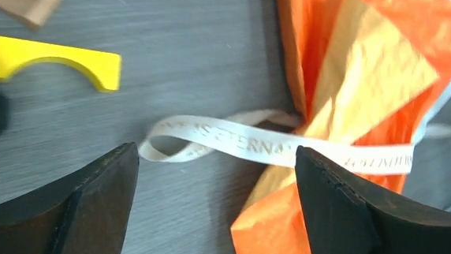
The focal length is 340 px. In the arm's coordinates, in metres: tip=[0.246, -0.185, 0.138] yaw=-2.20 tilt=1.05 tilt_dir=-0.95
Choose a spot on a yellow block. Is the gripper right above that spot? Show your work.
Yellow block: at (11, 53)
Where the gripper would land: (134, 146)
Gap right in the picture ≈ -0.082 m
Gap up in the picture ≈ 0.055 m
Picture right, in the arm's axes = (cos(yaw), sin(yaw)) = (cos(-2.20), sin(-2.20)) = (-0.589, -0.808)
Picture up, in the arm's axes = (-sin(yaw), cos(yaw)) = (0.808, -0.589)
Move = gap right × picture right + gap up × picture up = -0.082 × (-0.589, -0.808) + 0.055 × (0.808, -0.589) = (0.093, 0.034) m
Target = tip + move = (0.246, -0.185) + (0.093, 0.034) = (0.339, -0.151) m
Distance to move = √(0.093² + 0.034²) = 0.099 m
Lined up (within 0.02 m)? 0.099 ≥ 0.02, so no
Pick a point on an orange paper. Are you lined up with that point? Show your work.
Orange paper: at (378, 33)
Where the gripper would land: (134, 146)
Gap right in the picture ≈ 0.154 m
Gap up in the picture ≈ 0.085 m
Picture right, in the arm's axes = (cos(yaw), sin(yaw)) = (cos(-2.20), sin(-2.20)) = (-0.589, -0.808)
Picture up, in the arm's axes = (-sin(yaw), cos(yaw)) = (0.808, -0.589)
Move = gap right × picture right + gap up × picture up = 0.154 × (-0.589, -0.808) + 0.085 × (0.808, -0.589) = (-0.022, -0.174) m
Target = tip + move = (0.246, -0.185) + (-0.022, -0.174) = (0.224, -0.359) m
Distance to move = √((-0.022)² + (-0.174)²) = 0.175 m
Lined up (within 0.02 m)? 0.175 ≥ 0.02, so no
